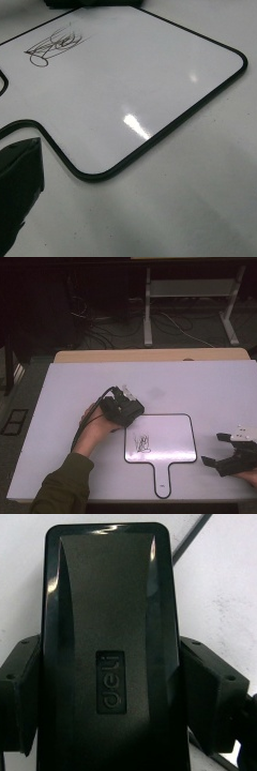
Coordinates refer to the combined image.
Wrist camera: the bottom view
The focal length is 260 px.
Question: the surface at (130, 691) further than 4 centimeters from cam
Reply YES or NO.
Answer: YES

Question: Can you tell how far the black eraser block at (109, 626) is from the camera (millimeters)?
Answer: Depth: 81 millimeters.

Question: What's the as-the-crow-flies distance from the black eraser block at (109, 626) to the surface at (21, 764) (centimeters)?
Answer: approx 7.5 centimeters

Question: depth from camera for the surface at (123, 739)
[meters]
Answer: It's roughly 0.073 meters from the lens.

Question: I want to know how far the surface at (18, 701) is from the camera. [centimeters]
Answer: It's 6.1 centimeters away.

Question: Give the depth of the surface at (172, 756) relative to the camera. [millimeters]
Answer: 75 millimeters, roughly.

